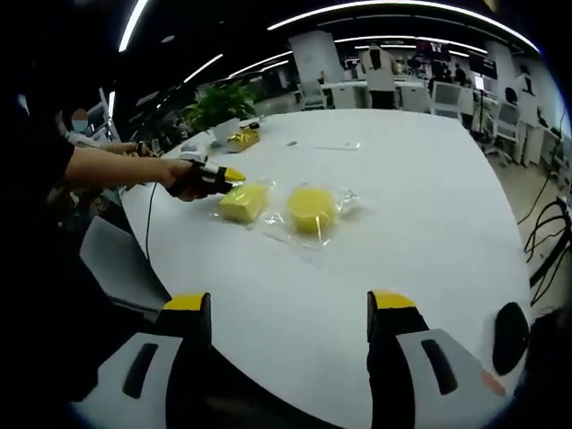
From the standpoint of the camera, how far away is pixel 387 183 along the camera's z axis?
352mm

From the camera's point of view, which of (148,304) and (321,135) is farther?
(321,135)

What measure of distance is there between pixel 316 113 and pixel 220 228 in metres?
0.925

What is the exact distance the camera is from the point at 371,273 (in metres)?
0.224

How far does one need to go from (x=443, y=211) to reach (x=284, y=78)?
5.623m

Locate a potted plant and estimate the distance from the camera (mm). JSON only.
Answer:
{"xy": [218, 101], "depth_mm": 757}

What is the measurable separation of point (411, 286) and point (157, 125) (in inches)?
233.40

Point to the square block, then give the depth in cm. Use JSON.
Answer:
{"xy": [244, 201], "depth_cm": 36.8}

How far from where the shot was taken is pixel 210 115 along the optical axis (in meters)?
0.775

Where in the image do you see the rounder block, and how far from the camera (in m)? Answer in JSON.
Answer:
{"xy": [312, 210], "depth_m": 0.297}

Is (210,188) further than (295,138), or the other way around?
(295,138)

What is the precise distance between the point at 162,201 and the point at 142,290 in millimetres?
473

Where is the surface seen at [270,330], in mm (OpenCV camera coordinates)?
(-19, 143, 202)

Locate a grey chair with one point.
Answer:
[116, 259]

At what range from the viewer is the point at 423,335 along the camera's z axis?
52 millimetres

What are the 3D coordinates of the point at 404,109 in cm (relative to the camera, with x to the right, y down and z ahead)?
(173.5, -154.3, 206.8)

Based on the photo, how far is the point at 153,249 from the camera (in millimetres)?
404

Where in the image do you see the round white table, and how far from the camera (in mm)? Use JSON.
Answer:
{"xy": [431, 205], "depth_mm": 271}

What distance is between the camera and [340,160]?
1.559 feet

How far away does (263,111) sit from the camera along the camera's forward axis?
461.2 cm

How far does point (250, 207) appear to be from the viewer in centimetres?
37.1

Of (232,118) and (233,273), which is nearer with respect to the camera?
(233,273)
